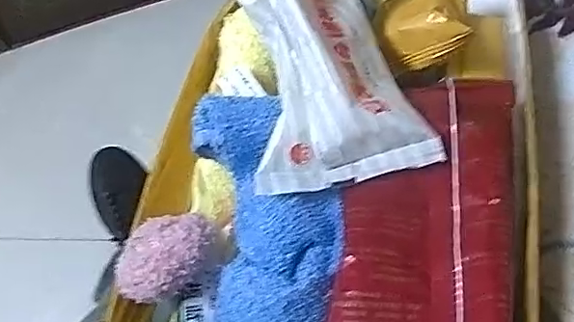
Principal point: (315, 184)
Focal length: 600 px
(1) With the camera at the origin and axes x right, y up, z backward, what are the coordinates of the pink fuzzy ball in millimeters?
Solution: (-60, -28, -246)
